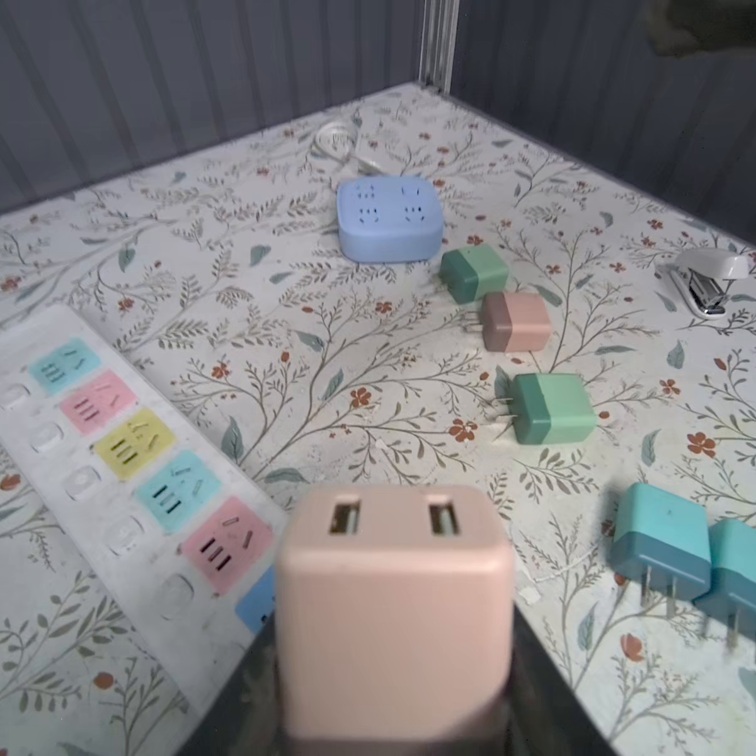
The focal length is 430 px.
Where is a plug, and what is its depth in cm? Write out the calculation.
Pixel: (395, 589)
Endpoints: (275, 620), (512, 620)
Size in pixels = 512 - 275 = 237 px
Real size ≈ 3.8 cm
Depth = focal length · real size / size in pixels = 430 · 3.8 / 237 = 6.9 cm
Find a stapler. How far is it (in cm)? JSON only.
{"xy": [710, 281], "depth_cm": 36.5}
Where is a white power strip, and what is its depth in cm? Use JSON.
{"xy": [101, 458], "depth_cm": 23.8}
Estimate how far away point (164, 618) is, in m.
0.19
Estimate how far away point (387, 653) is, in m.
0.07
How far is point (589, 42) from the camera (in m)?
0.53
